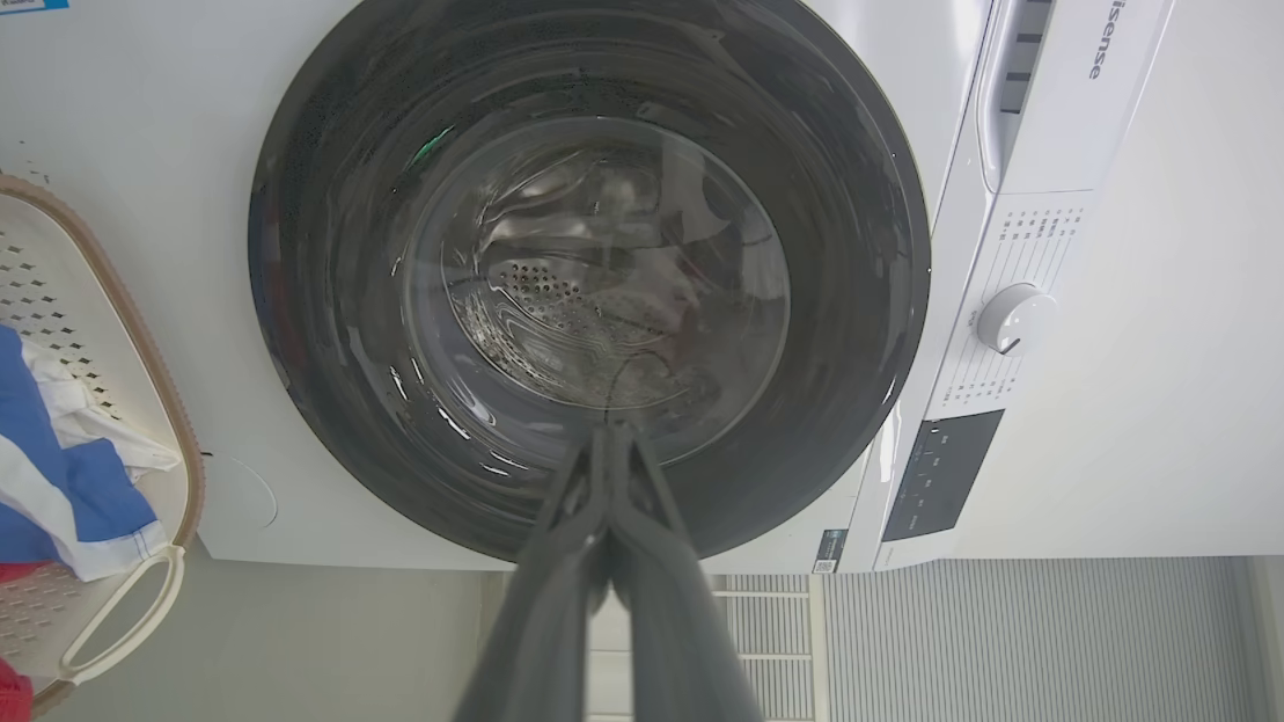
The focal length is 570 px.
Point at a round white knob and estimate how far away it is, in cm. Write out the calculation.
Position in the image: (1020, 314)
Edges: (995, 350), (1039, 288)
Apparent size = √((1039 - 995)² + (350 - 288)²) = 76 px
Real size ≈ 5.9 cm
Depth = focal length · real size / apparent size = 570 · 5.9 / 76 = 44.2 cm
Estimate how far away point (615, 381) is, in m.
0.53
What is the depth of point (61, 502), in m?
0.38
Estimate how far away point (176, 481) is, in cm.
46.1
